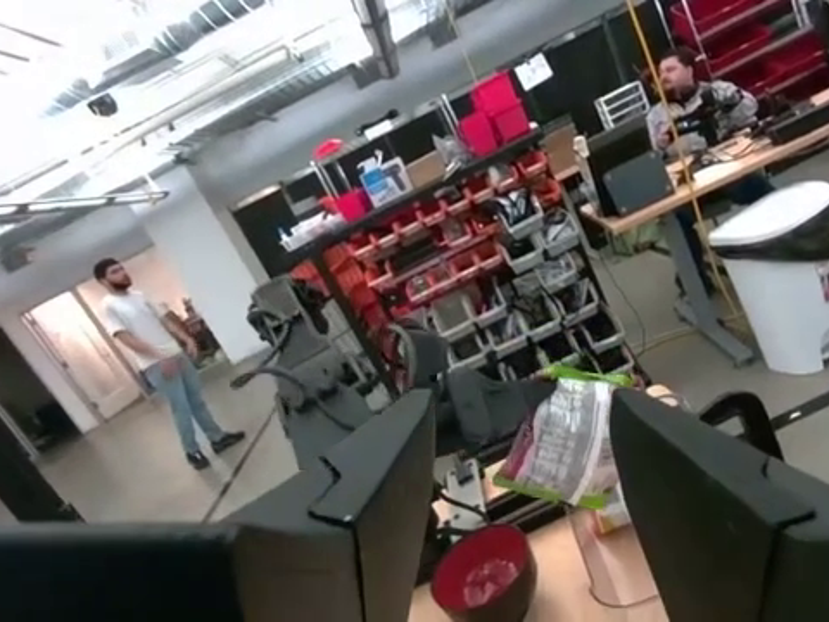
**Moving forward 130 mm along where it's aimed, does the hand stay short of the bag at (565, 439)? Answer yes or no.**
yes

